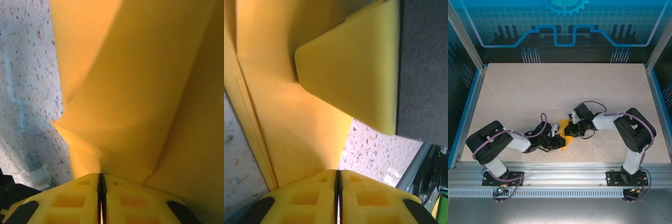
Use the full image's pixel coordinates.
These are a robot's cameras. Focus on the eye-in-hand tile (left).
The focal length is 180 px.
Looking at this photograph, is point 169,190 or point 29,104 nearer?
point 169,190

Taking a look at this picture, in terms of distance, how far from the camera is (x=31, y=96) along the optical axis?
119mm

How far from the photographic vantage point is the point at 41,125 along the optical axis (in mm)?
122

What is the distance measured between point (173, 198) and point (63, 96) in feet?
0.222

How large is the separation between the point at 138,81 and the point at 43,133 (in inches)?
3.34

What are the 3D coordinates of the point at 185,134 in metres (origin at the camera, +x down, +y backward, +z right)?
(0.008, -0.062, 0.024)

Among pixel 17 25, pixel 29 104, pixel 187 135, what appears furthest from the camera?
pixel 29 104

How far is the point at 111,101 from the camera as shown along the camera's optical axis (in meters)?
0.076

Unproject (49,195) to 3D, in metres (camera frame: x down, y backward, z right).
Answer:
(0.030, -0.064, -0.023)

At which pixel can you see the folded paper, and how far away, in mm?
[136, 93], 68 mm

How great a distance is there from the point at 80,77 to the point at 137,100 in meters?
0.030

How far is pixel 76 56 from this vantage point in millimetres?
81

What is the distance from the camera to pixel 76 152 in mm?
103

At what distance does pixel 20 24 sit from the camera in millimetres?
102

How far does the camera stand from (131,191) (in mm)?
69

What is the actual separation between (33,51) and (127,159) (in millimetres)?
79

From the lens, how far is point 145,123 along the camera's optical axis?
70 mm
